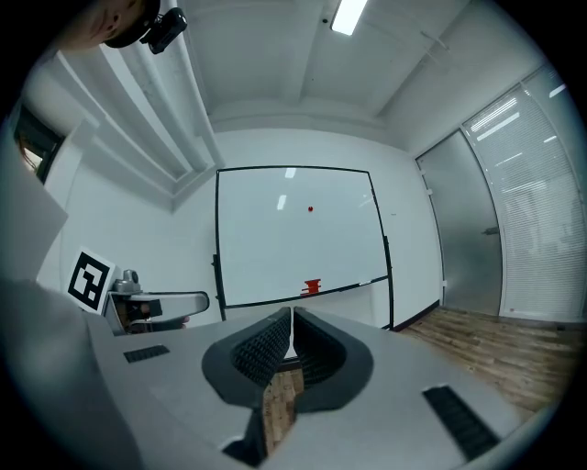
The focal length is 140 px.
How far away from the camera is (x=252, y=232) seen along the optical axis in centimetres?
81.5

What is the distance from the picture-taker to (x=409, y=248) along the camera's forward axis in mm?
1365

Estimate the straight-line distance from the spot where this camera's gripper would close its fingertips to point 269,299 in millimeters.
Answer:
750

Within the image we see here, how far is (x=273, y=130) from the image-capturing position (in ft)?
4.300

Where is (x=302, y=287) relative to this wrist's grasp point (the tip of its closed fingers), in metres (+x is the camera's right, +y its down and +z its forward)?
(0.060, 0.251, 0.710)

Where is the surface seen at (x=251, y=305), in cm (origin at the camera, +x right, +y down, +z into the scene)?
(-24.6, 39.6, 75.2)

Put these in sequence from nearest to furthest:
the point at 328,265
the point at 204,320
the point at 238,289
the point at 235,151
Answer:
the point at 238,289 < the point at 328,265 < the point at 204,320 < the point at 235,151

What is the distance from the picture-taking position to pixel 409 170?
1.587 metres

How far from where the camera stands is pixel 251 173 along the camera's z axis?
2.845 ft

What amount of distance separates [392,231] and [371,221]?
0.626 m

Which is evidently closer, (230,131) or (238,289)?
(238,289)

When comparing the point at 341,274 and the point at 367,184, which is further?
the point at 367,184

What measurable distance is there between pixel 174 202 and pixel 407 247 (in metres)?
2.524

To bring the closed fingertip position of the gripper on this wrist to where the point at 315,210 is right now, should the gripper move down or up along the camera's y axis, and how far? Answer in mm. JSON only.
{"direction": "up", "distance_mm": 234}

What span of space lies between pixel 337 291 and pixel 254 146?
1509mm

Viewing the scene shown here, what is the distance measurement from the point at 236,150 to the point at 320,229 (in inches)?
45.81

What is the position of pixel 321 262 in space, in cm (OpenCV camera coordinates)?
(17.7, 15.3, 86.1)

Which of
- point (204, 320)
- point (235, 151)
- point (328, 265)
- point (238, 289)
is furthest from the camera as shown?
point (235, 151)

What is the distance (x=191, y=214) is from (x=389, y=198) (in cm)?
208.2

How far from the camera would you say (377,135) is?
5.919 ft

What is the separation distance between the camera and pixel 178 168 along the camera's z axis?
1.014m

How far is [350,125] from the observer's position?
1729mm

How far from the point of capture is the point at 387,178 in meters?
1.458

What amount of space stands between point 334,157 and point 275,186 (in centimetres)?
92.1

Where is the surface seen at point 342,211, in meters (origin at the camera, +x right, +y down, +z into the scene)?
(0.347, -0.186, 0.942)

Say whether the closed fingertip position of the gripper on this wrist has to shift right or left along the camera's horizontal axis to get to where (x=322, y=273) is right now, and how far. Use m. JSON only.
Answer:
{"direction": "right", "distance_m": 0.189}

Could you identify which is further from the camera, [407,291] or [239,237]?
[407,291]
